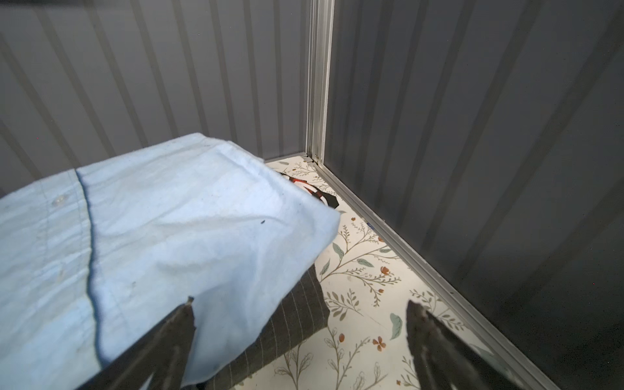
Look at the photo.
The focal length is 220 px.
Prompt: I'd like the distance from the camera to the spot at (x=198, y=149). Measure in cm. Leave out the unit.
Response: 22.0

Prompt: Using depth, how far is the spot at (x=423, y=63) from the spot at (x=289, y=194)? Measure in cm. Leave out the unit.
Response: 27.4

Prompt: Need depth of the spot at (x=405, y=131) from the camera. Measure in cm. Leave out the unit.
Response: 34.7

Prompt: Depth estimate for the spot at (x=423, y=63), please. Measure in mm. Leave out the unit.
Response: 295

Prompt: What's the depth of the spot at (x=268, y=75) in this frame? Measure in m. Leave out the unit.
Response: 0.463

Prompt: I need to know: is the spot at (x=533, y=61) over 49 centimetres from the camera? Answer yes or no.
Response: no

